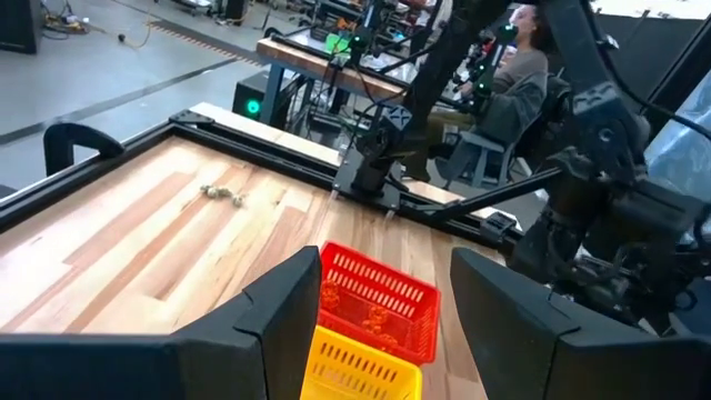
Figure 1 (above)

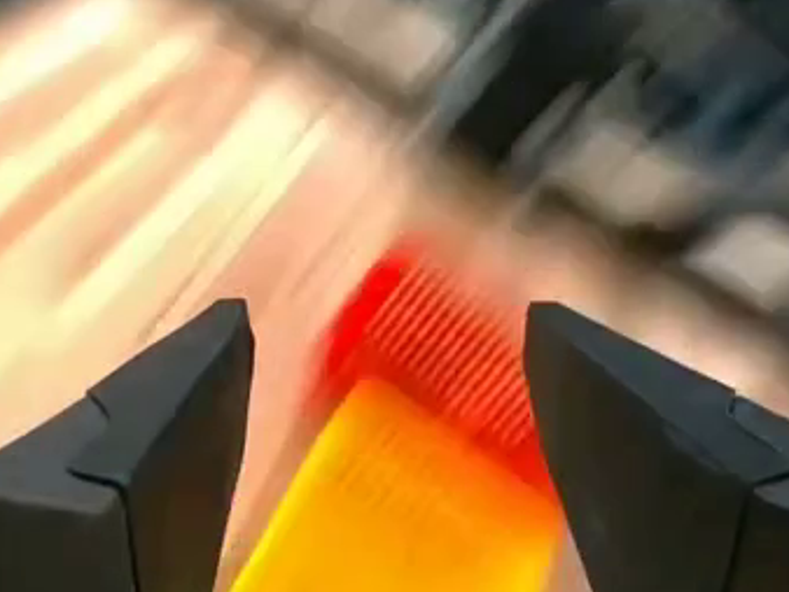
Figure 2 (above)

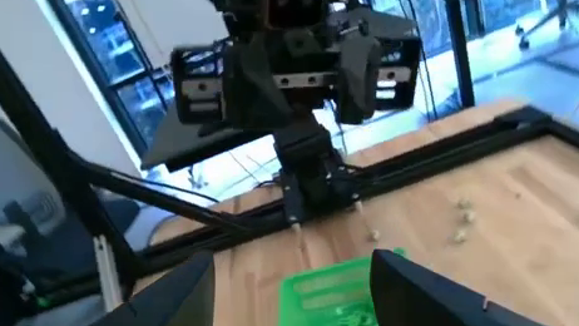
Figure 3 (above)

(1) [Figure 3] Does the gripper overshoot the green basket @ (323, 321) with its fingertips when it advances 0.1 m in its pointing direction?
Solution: no
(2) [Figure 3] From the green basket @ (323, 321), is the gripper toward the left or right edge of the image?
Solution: left
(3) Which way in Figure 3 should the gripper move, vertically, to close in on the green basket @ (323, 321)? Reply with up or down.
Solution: down
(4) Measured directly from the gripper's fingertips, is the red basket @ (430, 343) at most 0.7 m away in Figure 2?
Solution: yes
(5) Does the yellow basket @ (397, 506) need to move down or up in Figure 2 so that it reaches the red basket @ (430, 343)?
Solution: up
